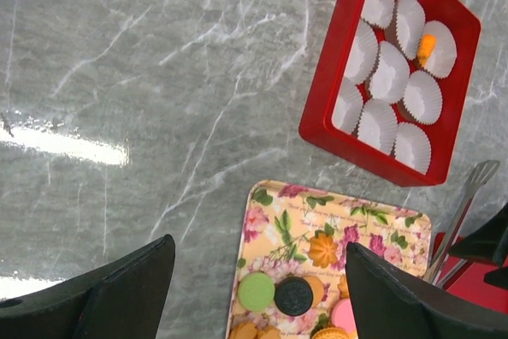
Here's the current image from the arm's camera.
**To move the round green disc @ (x=257, y=288) onto the spot where the red box @ (x=316, y=128) is, which way and how far in camera left/right, up/down and forward/back?
1: left: 6.6 cm, down: 18.0 cm, back: 0.3 cm
2: right: 6.6 cm, up: 18.0 cm, back: 0.3 cm
3: left: 6.6 cm, up: 18.0 cm, back: 0.3 cm
4: right: 6.6 cm, down: 18.0 cm, back: 0.3 cm**
2: right: 6.6 cm, up: 18.0 cm, back: 0.3 cm

**jaws right of the floral rectangular tray @ (x=286, y=214)?
1: Yes
2: No**
2: No

**Give the sideways direction in the photo in which the black disc @ (x=293, y=297) must be moved to align with the gripper.
1: left
2: right**
1: left

**would the gripper's fingertips end up beyond the floral rectangular tray @ (x=286, y=214) after going 8 cm forward?
1: Yes
2: No**
2: No

**Say the robot moves its gripper 12 cm forward in the direction it's pointing. Would the fingertips end up past where they'd be level with the black disc @ (x=293, y=297)?
1: No
2: Yes**
2: Yes

